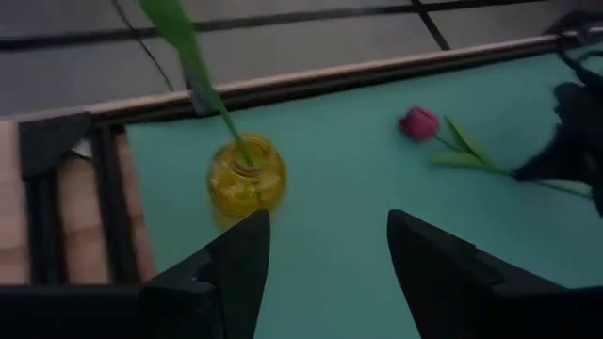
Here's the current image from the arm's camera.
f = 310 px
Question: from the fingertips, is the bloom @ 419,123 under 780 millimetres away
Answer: yes

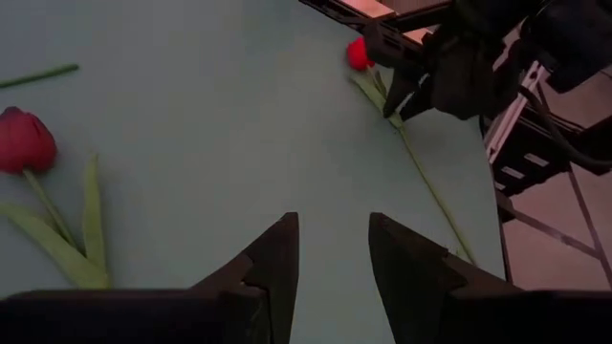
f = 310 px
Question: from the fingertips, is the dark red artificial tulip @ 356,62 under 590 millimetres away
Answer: yes

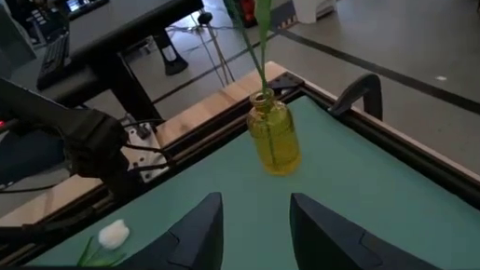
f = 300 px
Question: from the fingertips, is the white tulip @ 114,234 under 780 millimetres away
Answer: yes

